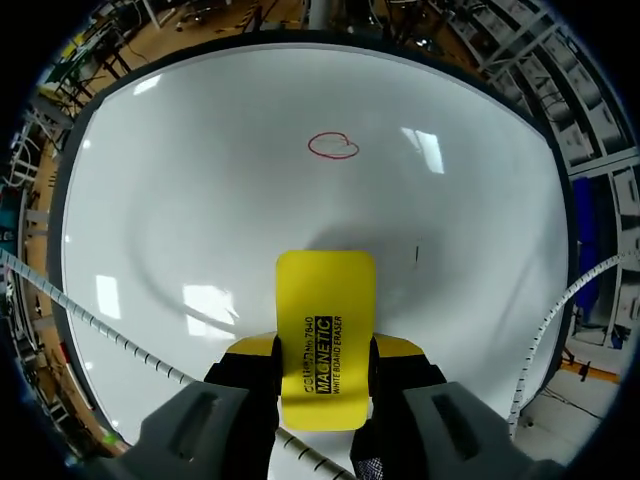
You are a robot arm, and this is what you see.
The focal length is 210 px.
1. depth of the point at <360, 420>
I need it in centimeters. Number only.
8.1
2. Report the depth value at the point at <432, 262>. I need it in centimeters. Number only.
16.1
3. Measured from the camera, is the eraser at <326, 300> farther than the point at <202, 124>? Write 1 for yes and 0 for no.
0
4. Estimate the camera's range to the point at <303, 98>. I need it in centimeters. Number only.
15.6
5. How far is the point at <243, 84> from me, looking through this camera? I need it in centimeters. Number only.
15.1
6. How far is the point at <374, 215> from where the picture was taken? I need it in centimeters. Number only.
15.7
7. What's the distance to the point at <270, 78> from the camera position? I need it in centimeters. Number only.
15.4
